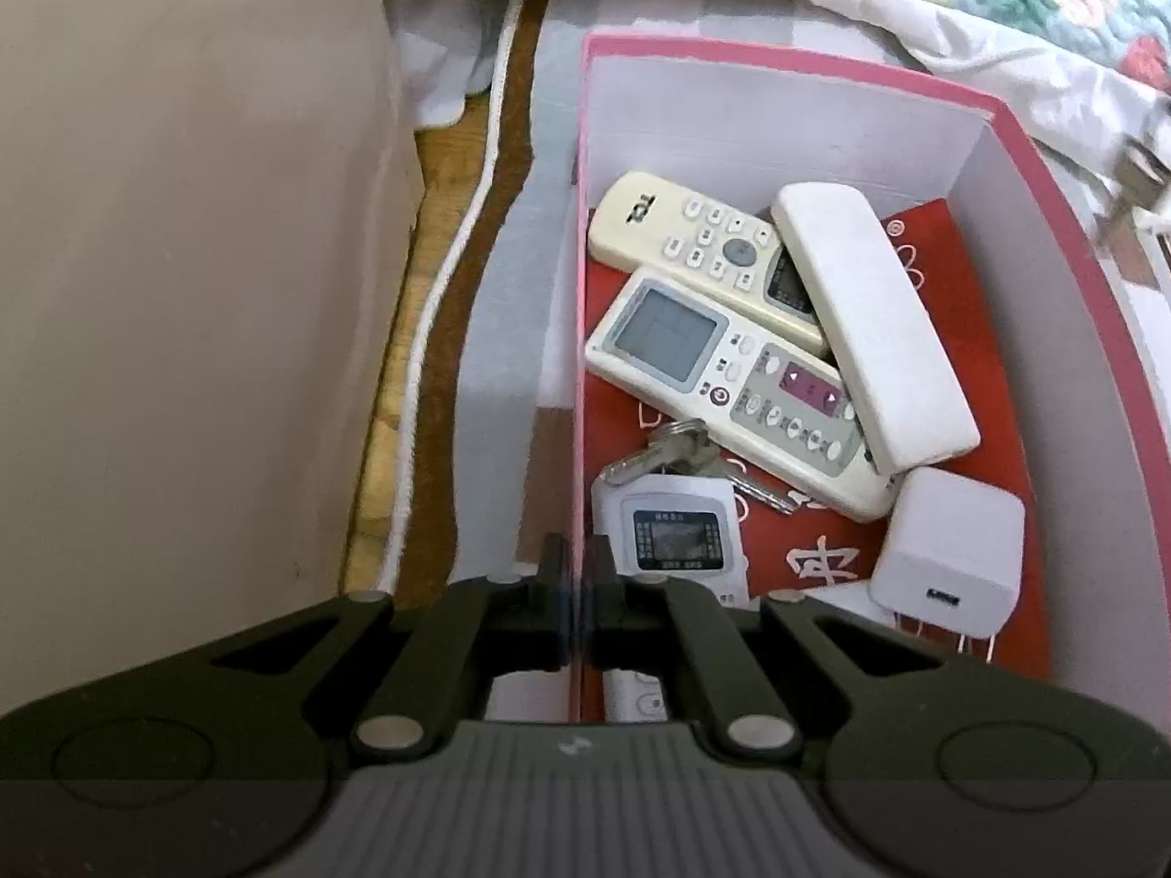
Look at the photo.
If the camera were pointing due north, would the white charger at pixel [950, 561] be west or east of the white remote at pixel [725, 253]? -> east
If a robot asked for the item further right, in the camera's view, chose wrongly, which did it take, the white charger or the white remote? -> the white remote
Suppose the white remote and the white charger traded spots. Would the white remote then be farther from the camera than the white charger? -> no
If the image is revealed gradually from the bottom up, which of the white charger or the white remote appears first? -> the white charger
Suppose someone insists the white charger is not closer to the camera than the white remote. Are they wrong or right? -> wrong
